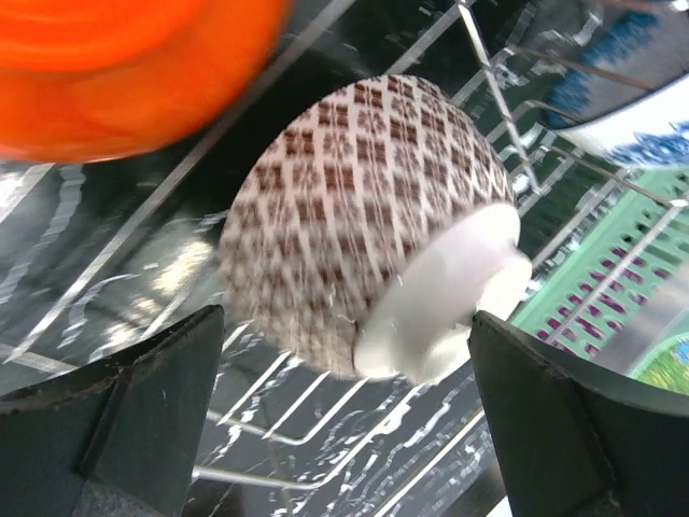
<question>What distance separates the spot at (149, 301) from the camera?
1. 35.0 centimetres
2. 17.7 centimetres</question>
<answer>2.</answer>
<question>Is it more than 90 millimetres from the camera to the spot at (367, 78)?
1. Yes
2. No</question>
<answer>1.</answer>
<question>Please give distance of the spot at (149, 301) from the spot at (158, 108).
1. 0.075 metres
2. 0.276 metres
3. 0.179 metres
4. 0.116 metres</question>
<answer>4.</answer>
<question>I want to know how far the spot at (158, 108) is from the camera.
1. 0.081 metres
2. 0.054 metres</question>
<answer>1.</answer>
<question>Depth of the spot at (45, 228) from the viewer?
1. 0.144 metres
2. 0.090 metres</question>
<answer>1.</answer>
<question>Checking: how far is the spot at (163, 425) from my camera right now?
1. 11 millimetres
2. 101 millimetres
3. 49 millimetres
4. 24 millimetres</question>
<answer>2.</answer>
